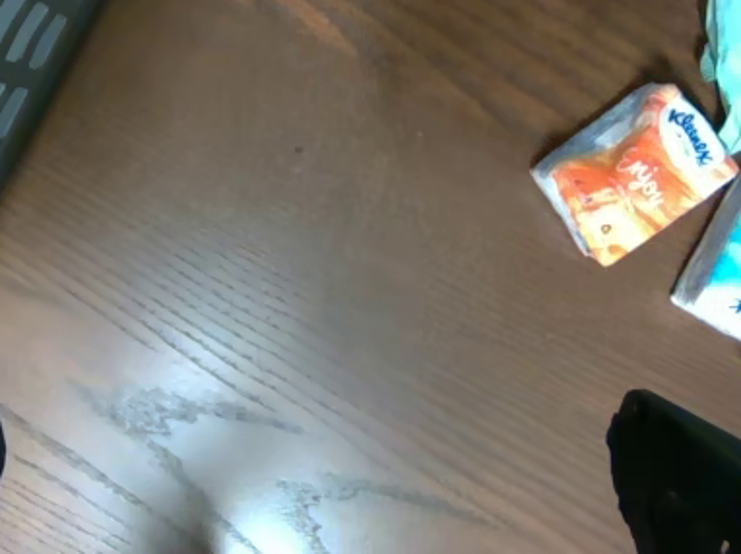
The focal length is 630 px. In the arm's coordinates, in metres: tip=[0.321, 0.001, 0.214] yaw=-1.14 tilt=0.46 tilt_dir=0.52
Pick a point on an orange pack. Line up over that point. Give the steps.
Orange pack: pixel (637, 173)
Going straight down, the gripper lands at: (316, 272)
Gap right in the image ≈ 0.141 m
Gap up in the image ≈ 0.050 m
Image right, in the arm's axes = (cos(yaw), sin(yaw)) = (cos(-1.14), sin(-1.14)) = (0.418, -0.909)
Image up, in the arm's axes = (-sin(yaw), cos(yaw)) = (0.909, 0.418)
Move = gap right · image right + gap up · image up = 0.141 · (0.418, -0.909) + 0.050 · (0.909, 0.418) = (0.104, -0.107) m
New position = tip + move = (0.321, 0.001) + (0.104, -0.107) = (0.425, -0.106) m
Distance to move = √(0.104² + (-0.107)²) = 0.149 m
Already lined up (within 0.02 m)? 0.149 ≥ 0.02, so no
